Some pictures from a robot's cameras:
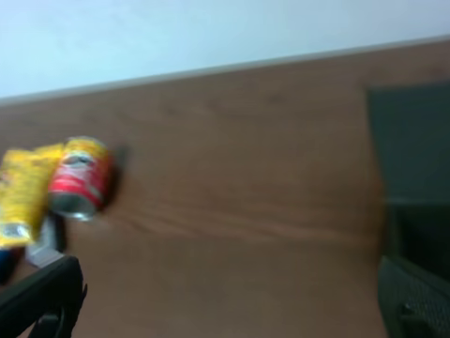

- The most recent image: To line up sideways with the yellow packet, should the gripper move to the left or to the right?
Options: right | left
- left
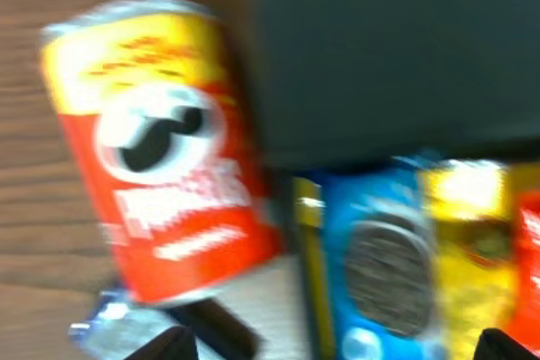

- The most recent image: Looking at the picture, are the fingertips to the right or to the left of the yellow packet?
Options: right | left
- left
